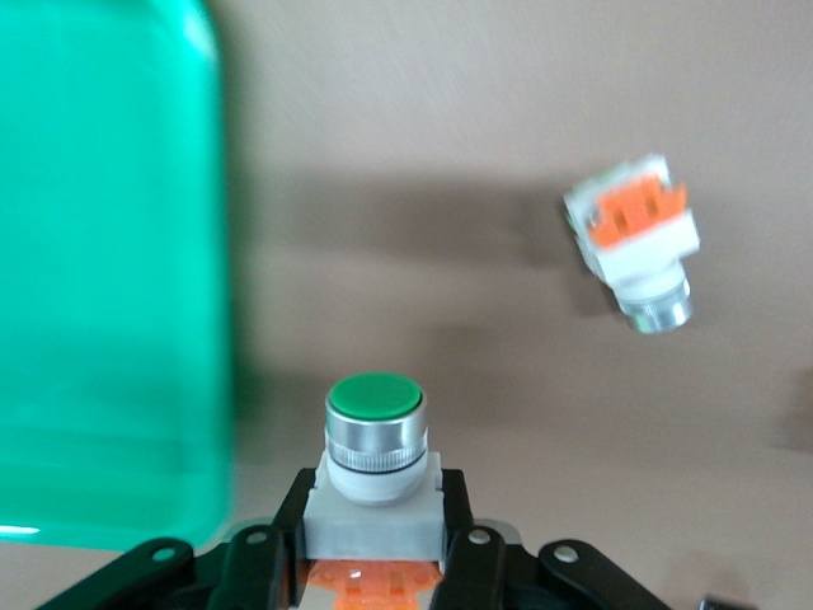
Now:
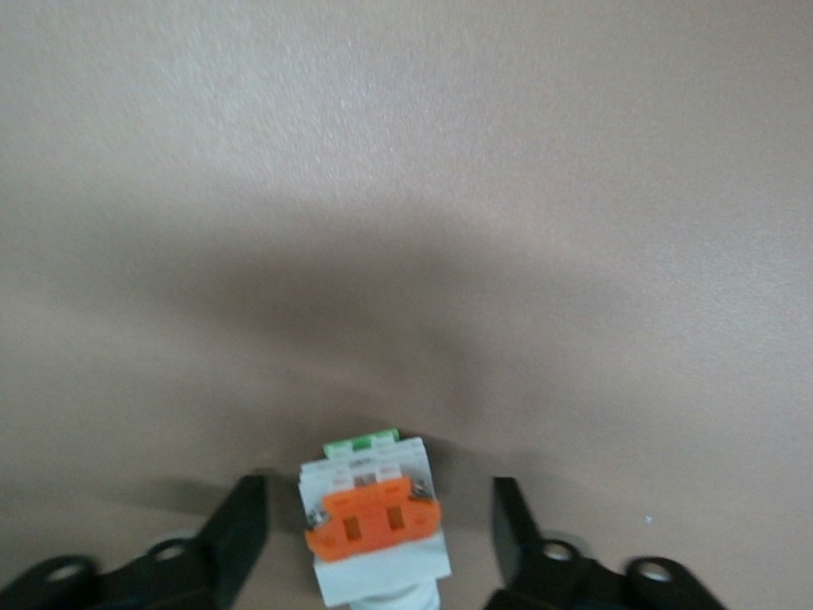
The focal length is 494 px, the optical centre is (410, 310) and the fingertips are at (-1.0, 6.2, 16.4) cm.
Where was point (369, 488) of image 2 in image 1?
[630, 186]
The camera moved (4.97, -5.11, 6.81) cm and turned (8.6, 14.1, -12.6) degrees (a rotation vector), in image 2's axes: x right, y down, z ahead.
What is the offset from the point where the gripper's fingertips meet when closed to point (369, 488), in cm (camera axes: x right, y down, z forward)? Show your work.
Match in image 1: (630, 186)
Lens distortion: small
With the camera's turn undone = (630, 186) rotated by (-8.6, -14.1, 12.6) degrees = (506, 302)
Disparity in y = 302 − 488 = -186 px
Pixels from centre = 302 − 310 = -8 px
Depth = (focal length × move down − pixels from centre × move ahead) / disparity = (494 × (-5.11) − (-8) × 6.81) / (-186) = (-2524.34 − (-54.48)) / (-186) = -2469.86 / (-186) = 13.3 cm
Right of the camera = (x − centre x) × depth / focal length = (369 − 410) × 13.3 / 494 = -1.1 cm
Down from the camera = (y − centre y) × depth / focal length = (488 − 310) × 13.3 / 494 = 4.8 cm
From the fingertips = (right, down, depth) − fingertips = (-1.1, 4.8, 13.3) − (-1.0, 6.2, 16.4) = (-0.1, -1.4, -3.1) cm
Would the fingertips close on that exact spot? maybe
